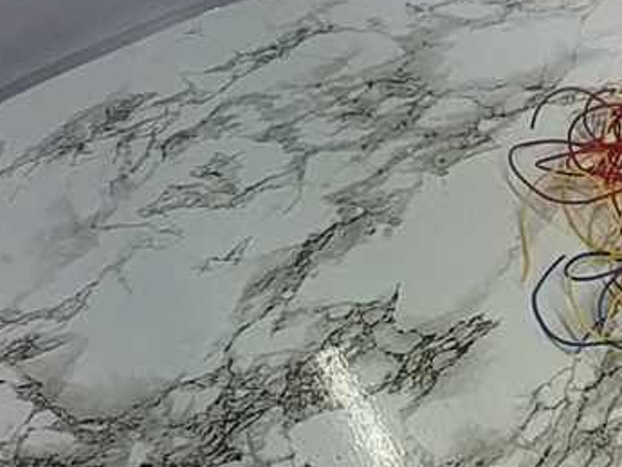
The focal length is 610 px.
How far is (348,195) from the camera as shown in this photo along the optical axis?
363 millimetres

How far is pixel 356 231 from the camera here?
0.351 m

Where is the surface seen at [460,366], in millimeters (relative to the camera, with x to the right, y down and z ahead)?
(76, 70, 305)

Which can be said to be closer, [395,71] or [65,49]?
[395,71]

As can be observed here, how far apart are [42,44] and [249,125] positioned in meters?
0.203

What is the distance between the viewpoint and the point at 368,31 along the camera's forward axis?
0.434 meters

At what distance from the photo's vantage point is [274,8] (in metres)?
0.457

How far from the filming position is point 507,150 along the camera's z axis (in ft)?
1.213

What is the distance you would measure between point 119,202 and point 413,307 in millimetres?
193

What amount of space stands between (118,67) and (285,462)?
0.310 meters

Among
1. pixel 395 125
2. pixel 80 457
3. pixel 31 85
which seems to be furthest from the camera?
pixel 31 85

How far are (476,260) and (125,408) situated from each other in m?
0.210

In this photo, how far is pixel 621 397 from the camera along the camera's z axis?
28.4 cm

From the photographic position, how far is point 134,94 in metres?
0.422

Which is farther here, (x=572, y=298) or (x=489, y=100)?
(x=489, y=100)

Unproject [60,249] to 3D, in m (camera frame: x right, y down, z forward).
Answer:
(-0.157, 0.012, 0.362)

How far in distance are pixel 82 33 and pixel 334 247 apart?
286mm

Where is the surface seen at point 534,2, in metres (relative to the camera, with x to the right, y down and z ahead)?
(0.178, -0.186, 0.442)

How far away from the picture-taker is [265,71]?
1.384 feet

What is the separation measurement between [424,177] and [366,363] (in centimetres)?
12.2

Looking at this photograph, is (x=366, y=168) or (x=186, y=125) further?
(x=186, y=125)

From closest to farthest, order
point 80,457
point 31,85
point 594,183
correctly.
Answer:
1. point 80,457
2. point 594,183
3. point 31,85

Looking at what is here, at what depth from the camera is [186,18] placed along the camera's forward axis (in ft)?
1.508
